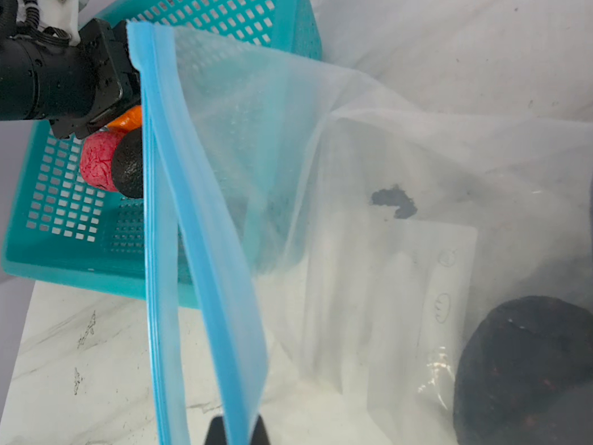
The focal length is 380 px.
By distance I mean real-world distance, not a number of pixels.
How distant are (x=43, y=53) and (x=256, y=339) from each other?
0.285 m

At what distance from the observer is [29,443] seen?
43.3cm

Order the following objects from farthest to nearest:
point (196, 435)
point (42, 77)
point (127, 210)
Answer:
1. point (127, 210)
2. point (196, 435)
3. point (42, 77)

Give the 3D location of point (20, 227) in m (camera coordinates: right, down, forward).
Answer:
(-0.304, 0.006, 0.376)

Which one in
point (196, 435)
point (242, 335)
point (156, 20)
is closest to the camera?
point (242, 335)

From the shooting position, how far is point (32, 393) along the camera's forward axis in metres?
0.456

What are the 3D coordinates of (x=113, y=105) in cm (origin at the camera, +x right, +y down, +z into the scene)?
(-15.6, -9.3, 30.1)

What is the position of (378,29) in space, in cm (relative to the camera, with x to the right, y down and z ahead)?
(6.1, -14.3, 31.5)

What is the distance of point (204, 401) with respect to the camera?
0.318 meters

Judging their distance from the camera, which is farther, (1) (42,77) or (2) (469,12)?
(2) (469,12)

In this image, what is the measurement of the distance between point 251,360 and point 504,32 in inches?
10.66

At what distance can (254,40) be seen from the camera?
1.172ft

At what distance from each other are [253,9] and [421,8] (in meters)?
0.134

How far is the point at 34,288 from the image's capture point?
517 millimetres

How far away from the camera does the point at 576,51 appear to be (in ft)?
0.807

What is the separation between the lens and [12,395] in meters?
0.480

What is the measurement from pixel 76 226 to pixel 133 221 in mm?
71

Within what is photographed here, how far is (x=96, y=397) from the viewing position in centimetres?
39.0

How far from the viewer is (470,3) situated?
0.283 m

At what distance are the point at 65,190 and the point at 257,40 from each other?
0.276 metres

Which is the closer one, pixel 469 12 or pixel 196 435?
pixel 469 12

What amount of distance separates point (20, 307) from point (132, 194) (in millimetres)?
360

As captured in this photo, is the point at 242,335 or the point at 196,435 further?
the point at 196,435
